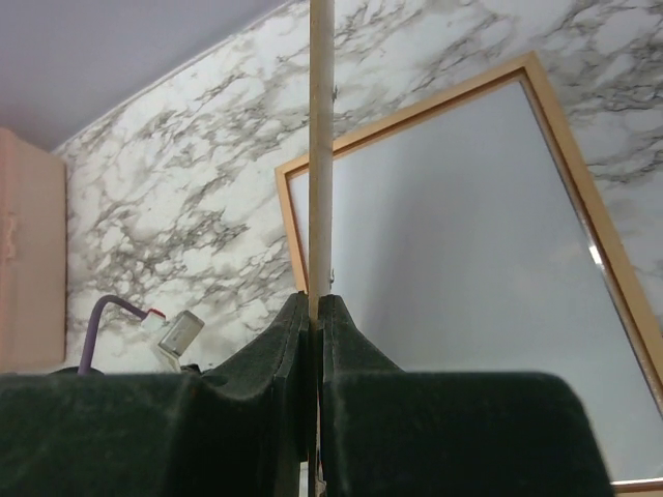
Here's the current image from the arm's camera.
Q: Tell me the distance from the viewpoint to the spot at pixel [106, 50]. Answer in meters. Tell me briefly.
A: 0.649 meters, roughly.
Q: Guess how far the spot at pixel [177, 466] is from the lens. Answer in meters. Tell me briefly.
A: 0.030 meters from the camera.
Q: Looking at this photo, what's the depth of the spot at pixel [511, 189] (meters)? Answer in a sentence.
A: I'd estimate 0.431 meters.
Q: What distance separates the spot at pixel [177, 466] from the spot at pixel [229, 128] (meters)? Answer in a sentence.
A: It comes to 0.647 meters.
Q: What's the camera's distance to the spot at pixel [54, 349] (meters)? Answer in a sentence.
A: Its depth is about 0.668 meters.
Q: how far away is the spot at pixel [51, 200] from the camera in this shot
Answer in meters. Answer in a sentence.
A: The camera is 0.735 meters from the spot at pixel [51, 200].
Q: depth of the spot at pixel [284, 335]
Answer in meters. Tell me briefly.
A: 0.101 meters or so.
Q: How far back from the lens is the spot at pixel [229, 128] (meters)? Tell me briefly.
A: 0.626 meters from the camera.
